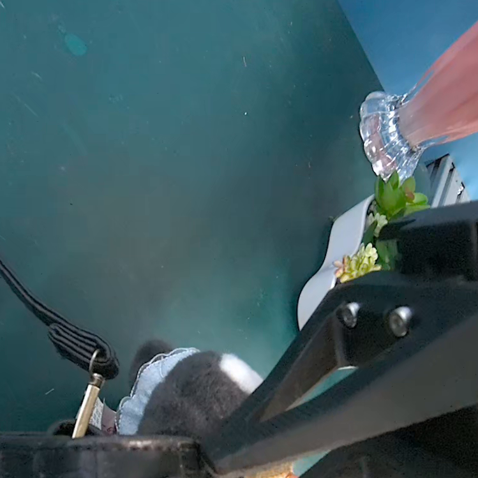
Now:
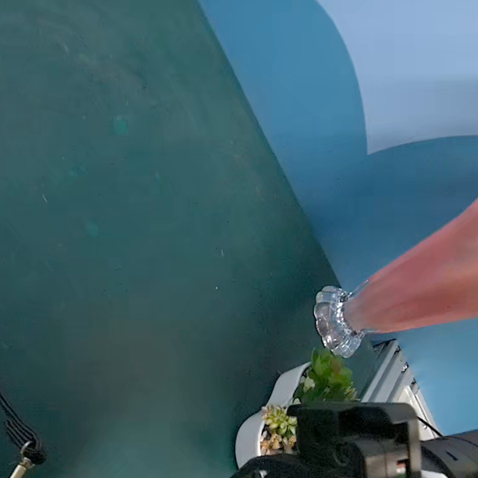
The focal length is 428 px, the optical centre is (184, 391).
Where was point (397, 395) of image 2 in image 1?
hidden
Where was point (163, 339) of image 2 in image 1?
[195, 195]
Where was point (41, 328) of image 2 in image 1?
[42, 203]
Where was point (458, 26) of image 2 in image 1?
out of view
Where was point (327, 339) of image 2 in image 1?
[378, 167]
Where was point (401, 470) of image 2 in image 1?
moved
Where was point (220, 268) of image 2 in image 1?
[247, 86]
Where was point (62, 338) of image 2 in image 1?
[72, 214]
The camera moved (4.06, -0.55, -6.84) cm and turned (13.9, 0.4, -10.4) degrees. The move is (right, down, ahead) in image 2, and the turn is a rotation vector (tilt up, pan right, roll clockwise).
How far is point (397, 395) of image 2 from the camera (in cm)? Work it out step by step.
Same point in image 1: hidden, so can't triangulate
Depth by eye ≈ 62.4 cm
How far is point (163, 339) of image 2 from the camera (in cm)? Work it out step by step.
Same point in image 1: (195, 195)
Lens distortion: small, but non-square pixels can throw off triangulation
Depth by eye ≈ 38.2 cm
